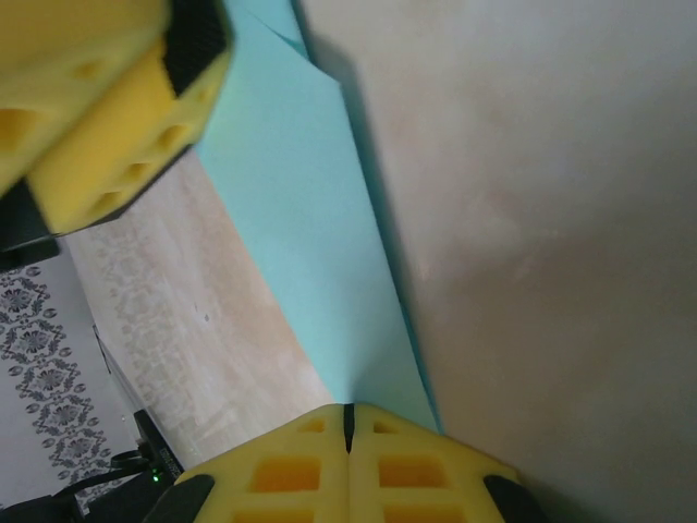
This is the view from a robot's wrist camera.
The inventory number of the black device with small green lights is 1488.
teleop check: sideways distance from claw to the paper at (309, 229)?
0.8 centimetres left

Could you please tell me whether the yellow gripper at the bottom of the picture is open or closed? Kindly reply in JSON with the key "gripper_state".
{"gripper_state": "closed"}

Along the line the hand is pointing, how far ahead of the fingertips does the paper at (309, 229) lie?
about 1.2 centimetres

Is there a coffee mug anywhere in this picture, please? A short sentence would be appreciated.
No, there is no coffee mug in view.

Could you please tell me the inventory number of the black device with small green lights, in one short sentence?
Its inventory number is 1488.

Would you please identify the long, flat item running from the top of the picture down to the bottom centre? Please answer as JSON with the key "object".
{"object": "light blue sheet of folded paper"}

